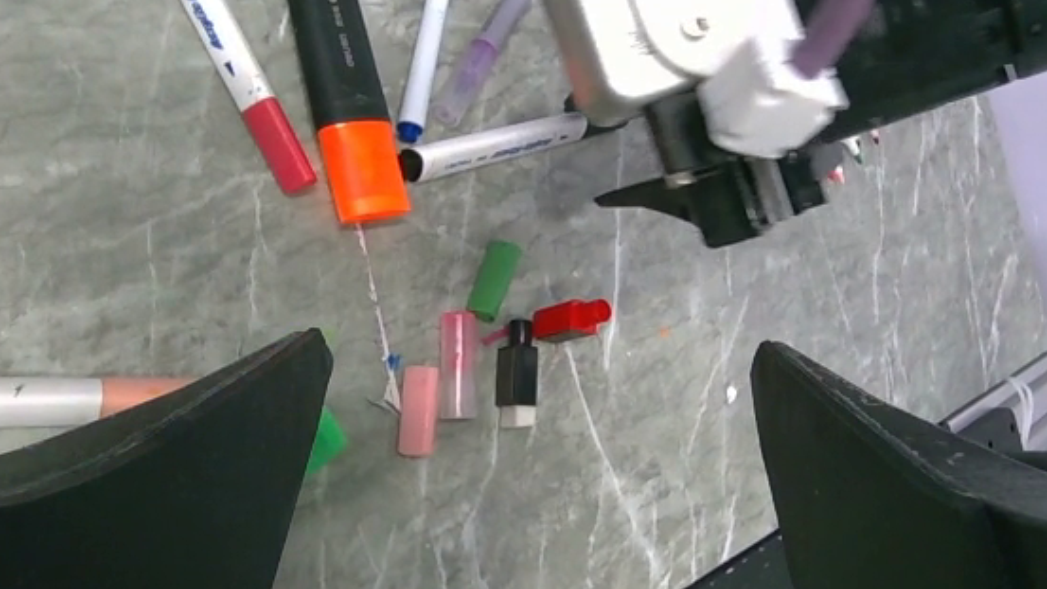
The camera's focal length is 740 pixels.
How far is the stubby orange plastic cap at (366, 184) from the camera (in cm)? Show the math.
True span: about 3.5 cm
Opposite edges: (352, 121), (375, 221)
Span in the image = sqrt((375 - 352)^2 + (221 - 121)^2) = 103 px
Distance = focal length * true span / span in the image = 740 * 3.5 / 103 = 25.1 cm
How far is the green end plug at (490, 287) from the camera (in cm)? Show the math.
True span: about 3.2 cm
Opposite edges: (480, 318), (507, 241)
Span in the image = sqrt((507 - 480)^2 + (318 - 241)^2) = 82 px
Distance = focal length * true span / span in the image = 740 * 3.2 / 82 = 28.9 cm
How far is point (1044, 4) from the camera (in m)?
0.18
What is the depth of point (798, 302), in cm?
41.6
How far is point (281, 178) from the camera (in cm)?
24.5
